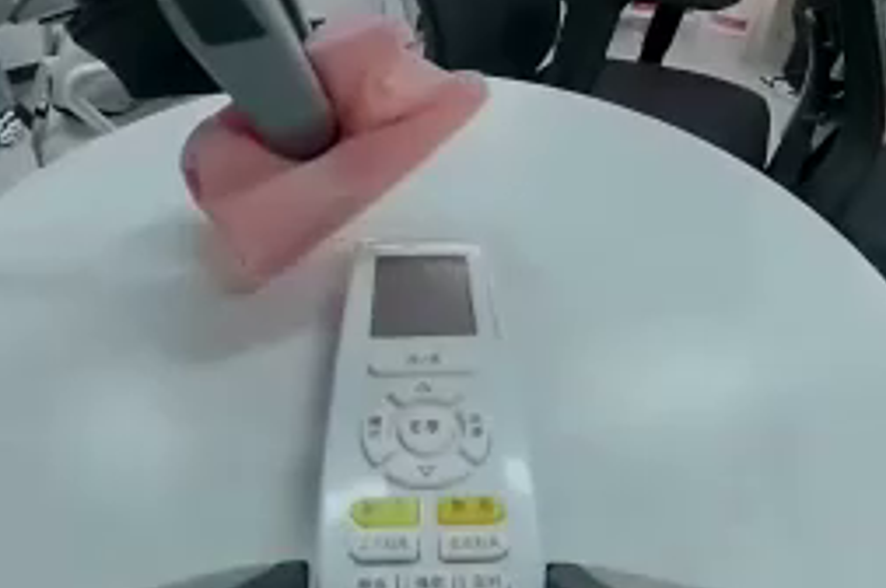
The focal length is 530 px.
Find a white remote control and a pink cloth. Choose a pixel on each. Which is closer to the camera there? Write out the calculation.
White remote control: at (425, 561), depth ≈ 11.2 cm
Pink cloth: at (271, 208), depth ≈ 18.0 cm
Comparison: 11.2 < 18.0
Closer to the camera: white remote control
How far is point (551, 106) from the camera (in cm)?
32.1
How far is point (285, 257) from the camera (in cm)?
18.7
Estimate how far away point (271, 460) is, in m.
0.16
